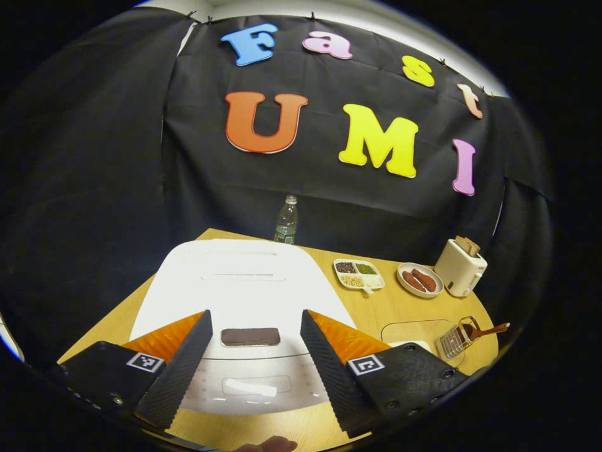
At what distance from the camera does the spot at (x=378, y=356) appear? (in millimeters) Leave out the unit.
73
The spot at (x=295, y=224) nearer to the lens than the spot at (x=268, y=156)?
yes
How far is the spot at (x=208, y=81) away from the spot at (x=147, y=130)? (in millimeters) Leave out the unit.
333
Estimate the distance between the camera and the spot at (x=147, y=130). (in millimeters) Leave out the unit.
487
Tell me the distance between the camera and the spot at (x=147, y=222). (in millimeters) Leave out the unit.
611
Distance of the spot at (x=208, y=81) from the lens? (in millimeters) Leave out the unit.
533
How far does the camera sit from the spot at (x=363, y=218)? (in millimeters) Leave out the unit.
782
